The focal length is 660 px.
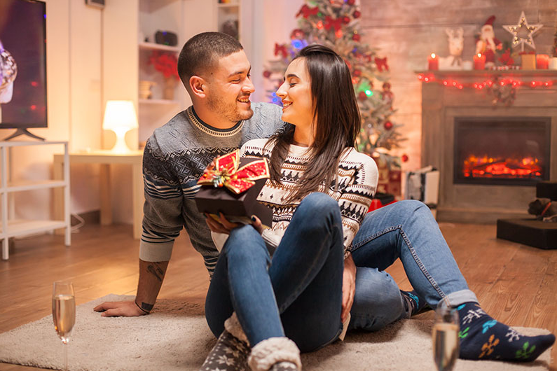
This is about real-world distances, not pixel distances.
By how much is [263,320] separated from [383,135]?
3982mm

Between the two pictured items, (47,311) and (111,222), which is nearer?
(47,311)

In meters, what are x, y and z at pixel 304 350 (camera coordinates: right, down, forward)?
(0.07, 0.47, 1.86)

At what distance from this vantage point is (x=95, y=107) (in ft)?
16.7

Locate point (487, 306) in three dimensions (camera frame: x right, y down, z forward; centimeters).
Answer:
(81, 47, 255)

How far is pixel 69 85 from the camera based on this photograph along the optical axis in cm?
481

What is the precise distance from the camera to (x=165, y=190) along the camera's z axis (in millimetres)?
2139

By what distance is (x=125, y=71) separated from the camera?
5001mm

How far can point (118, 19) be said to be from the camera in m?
5.02

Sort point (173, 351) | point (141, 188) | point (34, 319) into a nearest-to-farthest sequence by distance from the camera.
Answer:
point (173, 351), point (34, 319), point (141, 188)

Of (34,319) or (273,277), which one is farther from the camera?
(34,319)

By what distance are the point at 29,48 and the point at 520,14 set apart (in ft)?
12.7

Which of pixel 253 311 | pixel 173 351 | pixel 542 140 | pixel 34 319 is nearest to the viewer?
pixel 253 311

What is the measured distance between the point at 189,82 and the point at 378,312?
0.96m

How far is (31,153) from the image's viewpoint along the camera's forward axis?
14.9 ft

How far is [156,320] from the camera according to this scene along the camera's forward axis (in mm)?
2305

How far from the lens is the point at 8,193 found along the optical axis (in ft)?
14.1

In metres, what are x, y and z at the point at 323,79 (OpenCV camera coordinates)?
(0.13, -0.31, 1.95)

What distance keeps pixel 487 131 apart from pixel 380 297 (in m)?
3.88

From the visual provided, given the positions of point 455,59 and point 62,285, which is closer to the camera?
point 62,285

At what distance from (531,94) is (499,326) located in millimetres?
3977

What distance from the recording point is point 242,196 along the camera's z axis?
155 cm

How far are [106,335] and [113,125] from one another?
9.34 ft
